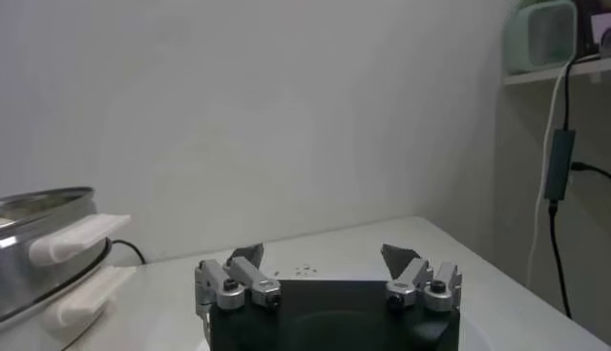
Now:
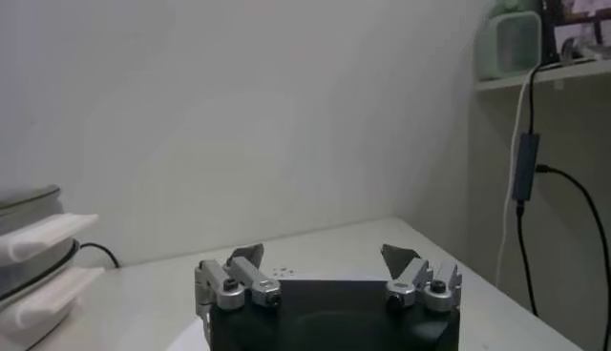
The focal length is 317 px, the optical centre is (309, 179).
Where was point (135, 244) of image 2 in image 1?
[160, 242]
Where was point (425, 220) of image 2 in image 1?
[449, 219]
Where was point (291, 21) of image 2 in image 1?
[313, 18]
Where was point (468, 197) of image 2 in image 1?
[494, 196]
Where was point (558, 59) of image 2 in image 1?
[596, 50]
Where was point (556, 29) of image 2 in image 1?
[593, 17]
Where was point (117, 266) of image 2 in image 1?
[144, 262]
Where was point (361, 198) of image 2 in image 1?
[384, 197]
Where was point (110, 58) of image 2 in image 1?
[135, 59]
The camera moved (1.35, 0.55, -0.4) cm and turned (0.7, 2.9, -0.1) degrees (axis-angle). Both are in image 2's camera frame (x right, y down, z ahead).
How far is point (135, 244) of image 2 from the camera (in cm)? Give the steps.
Same point in image 1: (160, 242)
Lens distortion: small
Without the rotation = (160, 242) rotated by (-0.7, -2.9, 0.1) degrees = (139, 247)
Shift in x = 139 - 135 = 4 px, too small to triangulate
Depth ≈ 67.2 cm
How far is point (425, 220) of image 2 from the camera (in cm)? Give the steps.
Same point in image 1: (449, 219)
Lens distortion: small
Without the rotation = (449, 219) rotated by (-0.7, -2.9, 0.1) degrees = (430, 222)
Shift in x = 430 - 425 = 5 px, too small to triangulate
Depth ≈ 77.8 cm
